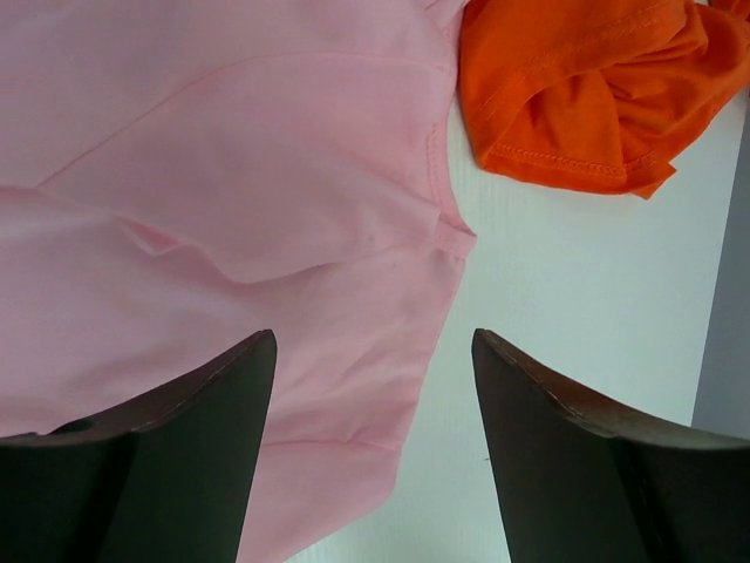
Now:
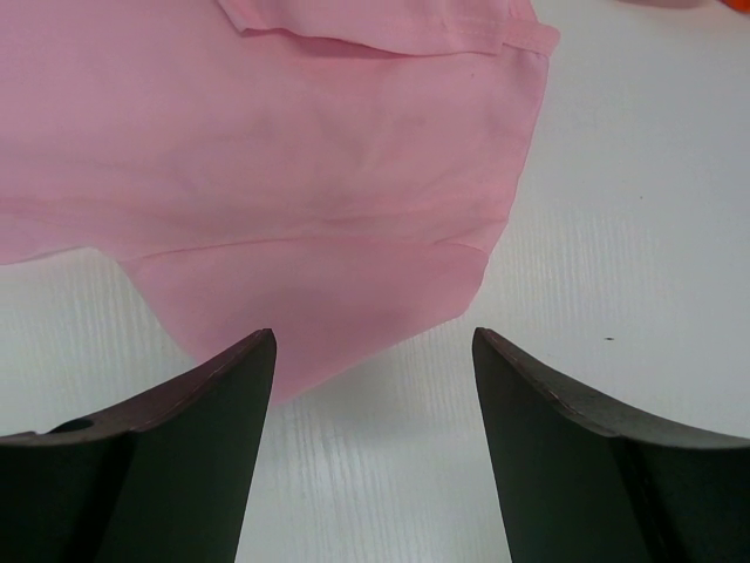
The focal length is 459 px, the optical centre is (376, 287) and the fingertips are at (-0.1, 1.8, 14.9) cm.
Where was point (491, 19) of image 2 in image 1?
[417, 225]
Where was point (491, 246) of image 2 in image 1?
[404, 436]
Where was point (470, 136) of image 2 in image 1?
[388, 328]
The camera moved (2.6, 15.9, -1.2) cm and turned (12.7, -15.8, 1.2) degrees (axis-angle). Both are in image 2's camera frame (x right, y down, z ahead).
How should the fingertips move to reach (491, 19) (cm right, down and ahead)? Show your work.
In image 1: (417, 225)
Lens distortion: small
Without the rotation = (417, 225) rotated by (-12.7, 15.8, -1.2) degrees = (551, 325)
Shift in y = 325 - 19 = 306 px
Pixels from centre = 325 - 287 = 38 px
Depth = (focal length * move down - pixels from centre * move ahead) / shift = (459 * 15.9 - 38 * (-1.2)) / 306 = (7298.1 - (-45.6)) / 306 = 7343.7 / 306 = 24.0 cm
Right of the camera ≈ 6.1 cm
Down from the camera ≈ -14.2 cm
From the fingertips = (right, down, depth) - fingertips = (6.1, -14.2, 24.0) - (-0.1, 1.8, 14.9) = (6.2, -16.0, 9.1) cm
Between the fingers? no
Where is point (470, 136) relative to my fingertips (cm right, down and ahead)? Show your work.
In image 1: (388, 328)
Lens distortion: small
Without the rotation = (388, 328) rotated by (-12.7, 15.8, -1.2) degrees = (525, 438)
Shift in y = 438 - 136 = 302 px
Pixels from centre = 438 - 287 = 151 px
Depth = (focal length * move down - pixels from centre * move ahead) / shift = (459 * 15.9 - 151 * (-1.2)) / 302 = (7298.1 - (-181.2)) / 302 = 7479.3 / 302 = 24.8 cm
Right of the camera = (x - centre x) * depth / focal length = (470 - 376) * 24.8 / 459 = 5.1 cm
Down from the camera = (y - centre y) * depth / focal length = (136 - 287) * 24.8 / 459 = -8.2 cm
From the fingertips = (right, down, depth) - fingertips = (5.1, -8.2, 24.8) - (-0.1, 1.8, 14.9) = (5.2, -10.0, 9.9) cm
Between the fingers? no
